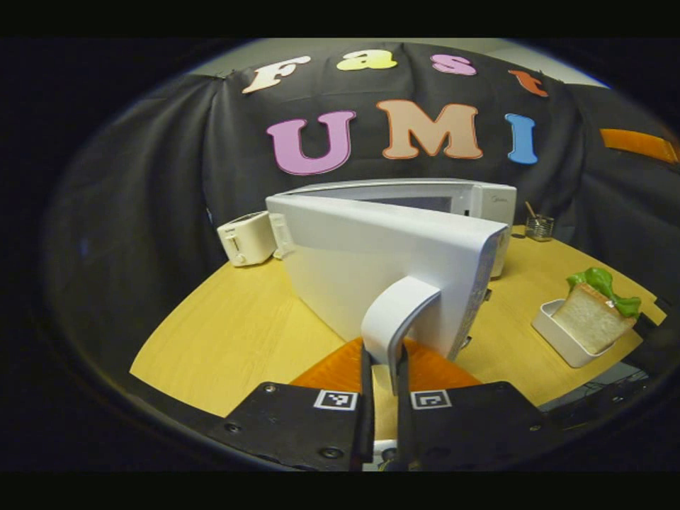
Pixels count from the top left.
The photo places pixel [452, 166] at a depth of 25.7 inches.
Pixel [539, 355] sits 7.2 inches from the camera.
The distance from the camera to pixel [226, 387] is 9.2 inches.
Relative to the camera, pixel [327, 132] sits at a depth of 25.2 inches.
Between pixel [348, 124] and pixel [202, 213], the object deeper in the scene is pixel [202, 213].
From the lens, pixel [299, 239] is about 9.6 inches away.
